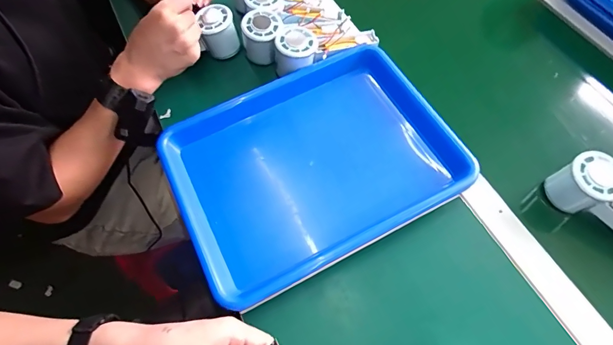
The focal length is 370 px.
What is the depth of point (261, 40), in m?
0.522
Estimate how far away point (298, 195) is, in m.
0.450
